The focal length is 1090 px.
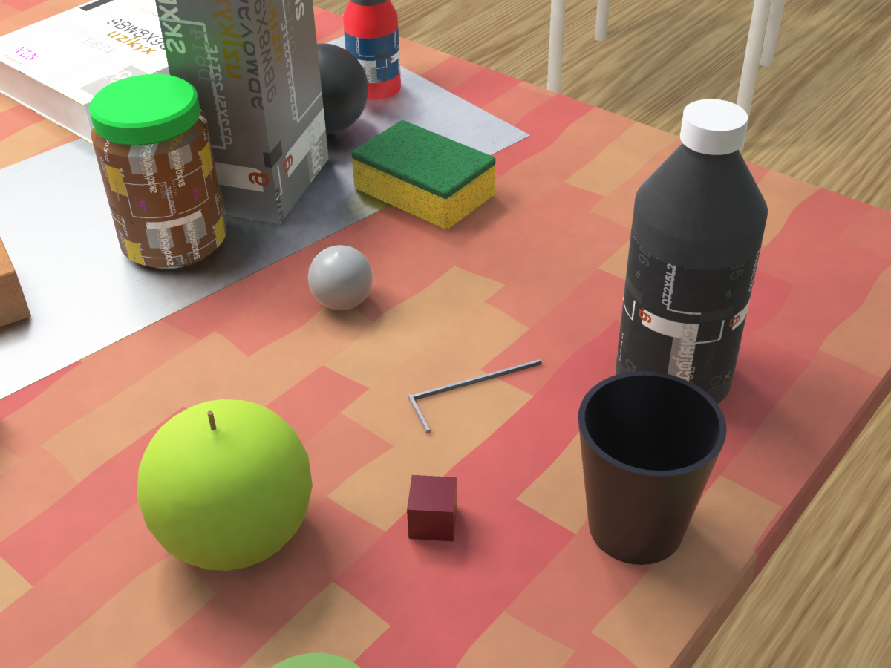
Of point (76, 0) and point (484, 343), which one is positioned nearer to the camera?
point (484, 343)

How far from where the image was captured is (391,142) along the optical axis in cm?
76.7

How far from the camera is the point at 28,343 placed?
0.659m

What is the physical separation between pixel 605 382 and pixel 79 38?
593 millimetres

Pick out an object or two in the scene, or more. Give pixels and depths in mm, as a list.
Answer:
- cup (651, 440): 540 mm
- hex key (460, 384): 623 mm

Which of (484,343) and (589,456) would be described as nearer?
(589,456)

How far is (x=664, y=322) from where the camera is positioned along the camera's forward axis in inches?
22.34

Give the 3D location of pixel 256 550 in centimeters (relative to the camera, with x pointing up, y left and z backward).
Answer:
(-9.9, 8.6, -49.9)

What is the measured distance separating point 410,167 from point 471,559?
1.010 ft

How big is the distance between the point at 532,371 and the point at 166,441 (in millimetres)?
225

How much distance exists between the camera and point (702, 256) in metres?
0.535

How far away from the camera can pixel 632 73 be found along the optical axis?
2.413m

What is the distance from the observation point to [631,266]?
572 mm

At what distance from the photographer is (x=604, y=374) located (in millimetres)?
631

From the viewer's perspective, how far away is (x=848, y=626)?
1335mm

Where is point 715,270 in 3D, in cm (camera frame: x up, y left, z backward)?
(3.1, -13.3, -54.0)

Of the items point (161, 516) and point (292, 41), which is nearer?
point (161, 516)

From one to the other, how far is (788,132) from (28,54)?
5.574 ft
